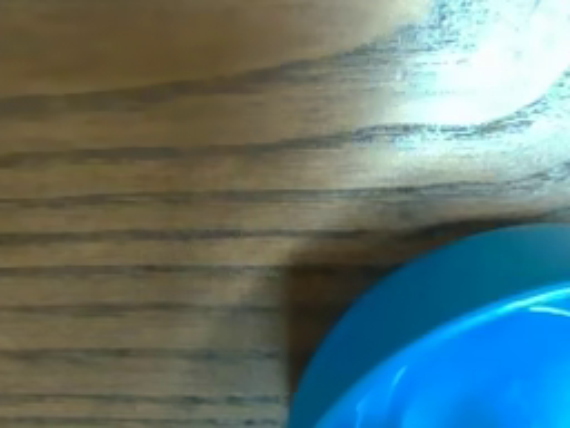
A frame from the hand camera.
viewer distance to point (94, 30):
11.7 centimetres.
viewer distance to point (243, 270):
12.4 centimetres.
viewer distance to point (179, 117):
11.9 centimetres.
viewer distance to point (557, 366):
12.2 centimetres.
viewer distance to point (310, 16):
11.5 centimetres.
